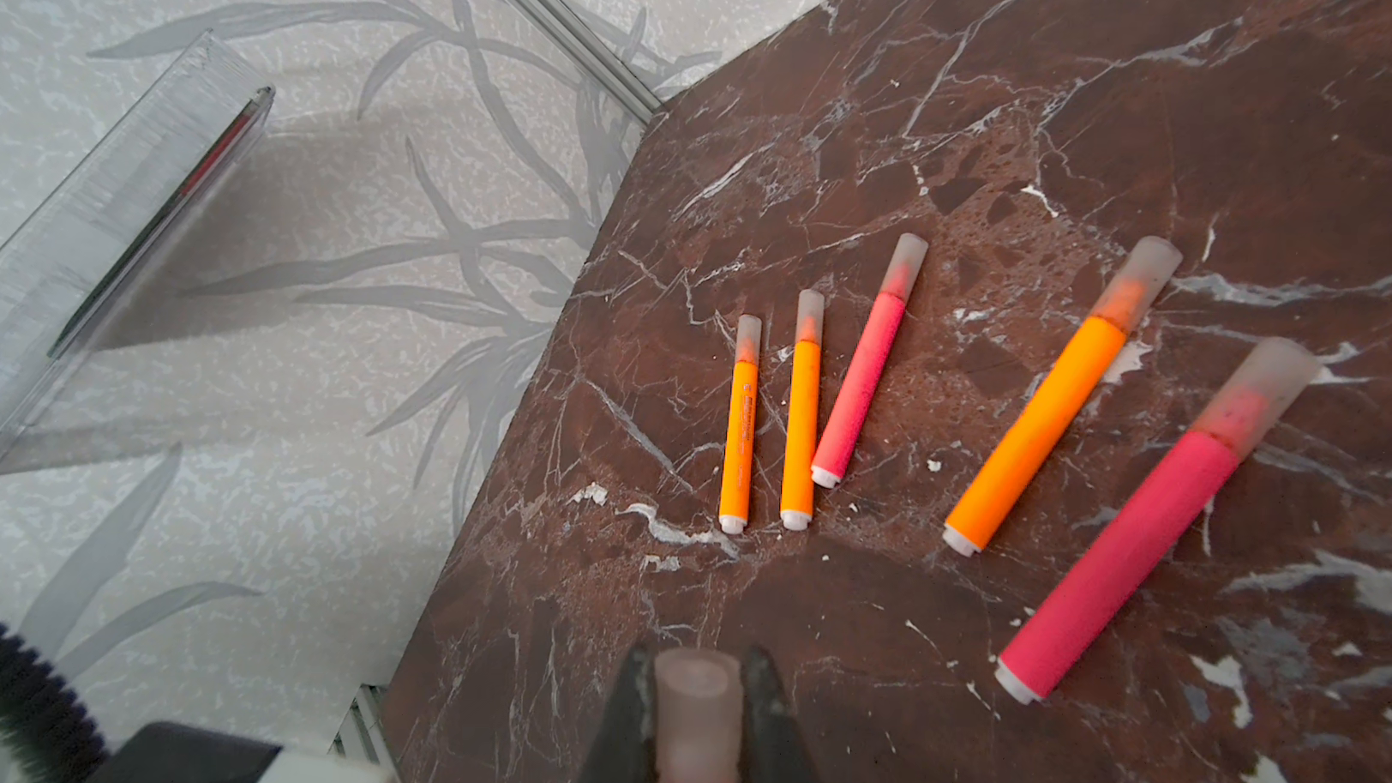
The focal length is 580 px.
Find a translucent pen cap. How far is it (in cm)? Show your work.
Location: (1278, 370)
Edges: (1218, 439), (1299, 345)
Apparent span = √((1299 - 1218)² + (439 - 345)²) = 124 px
Actual span ≈ 3.8 cm
Distance from the camera = focal length · actual span / apparent span = 580 · 3.8 / 124 = 17.8 cm
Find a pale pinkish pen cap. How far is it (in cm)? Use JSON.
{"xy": [747, 320], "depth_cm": 38.3}
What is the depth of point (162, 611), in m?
0.504
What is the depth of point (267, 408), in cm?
55.4
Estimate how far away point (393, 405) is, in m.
0.620
